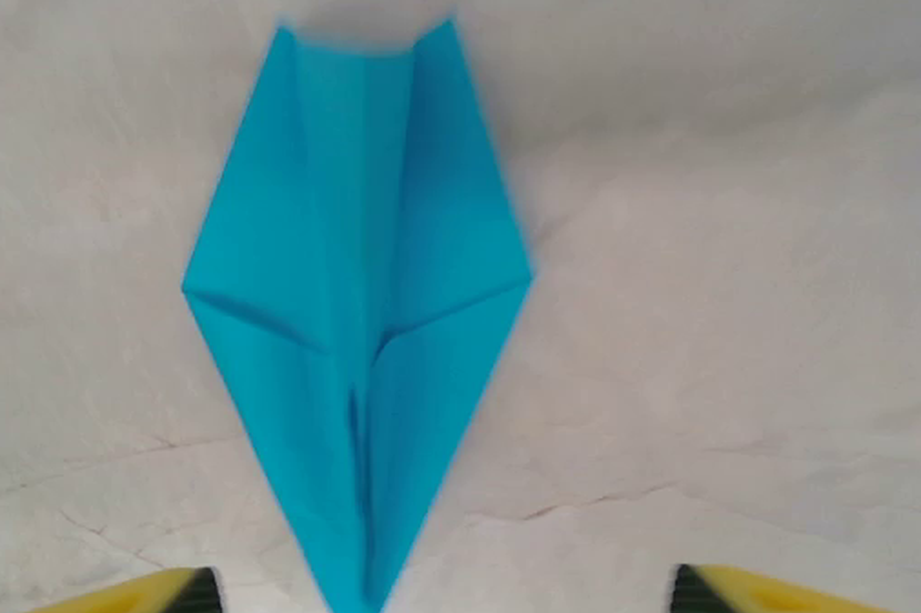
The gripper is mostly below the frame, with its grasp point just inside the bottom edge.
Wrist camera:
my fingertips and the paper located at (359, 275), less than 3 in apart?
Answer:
Nope.
